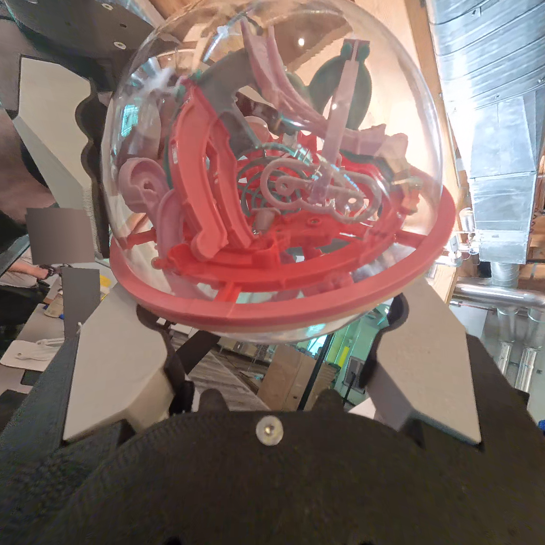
(1) What's the z-distance of the spot at pixel x=279, y=422 from the camera? A rough figure will do. Spell it out.
Solution: five centimetres
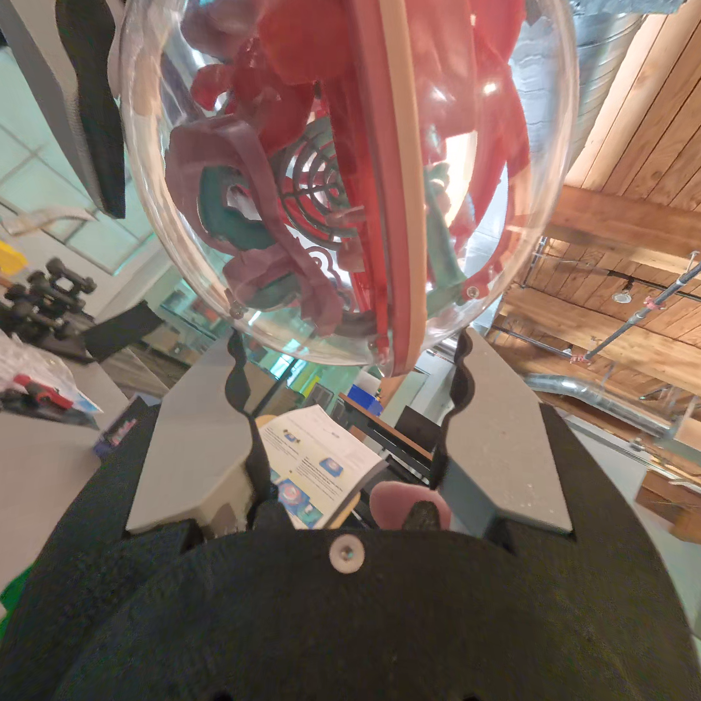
(2) What's the z-distance of the spot at pixel x=684, y=301 from the camera? A rough figure will do. Spell it out.
Solution: two hundred thirty-nine centimetres
